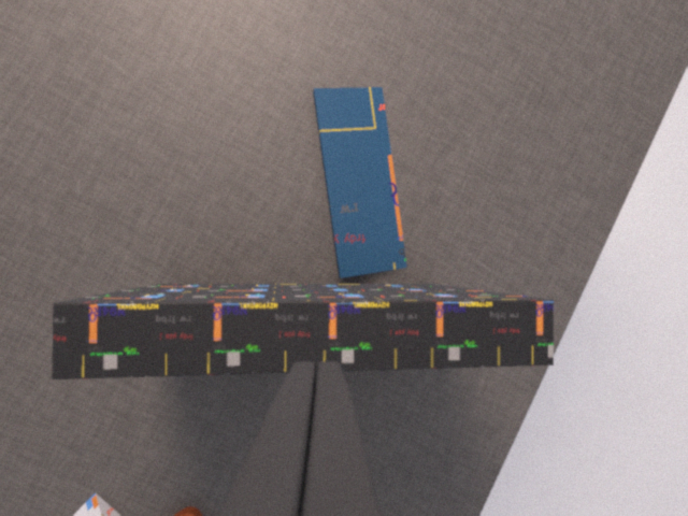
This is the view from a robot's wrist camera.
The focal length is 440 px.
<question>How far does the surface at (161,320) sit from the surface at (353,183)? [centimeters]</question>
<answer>22</answer>
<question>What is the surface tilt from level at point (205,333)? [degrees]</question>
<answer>0</answer>
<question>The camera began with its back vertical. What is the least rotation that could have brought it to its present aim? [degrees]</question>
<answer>82</answer>
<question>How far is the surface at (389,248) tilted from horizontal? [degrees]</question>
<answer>9</answer>
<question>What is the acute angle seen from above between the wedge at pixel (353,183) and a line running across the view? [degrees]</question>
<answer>82</answer>
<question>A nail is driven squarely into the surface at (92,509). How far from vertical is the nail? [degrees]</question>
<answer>47</answer>
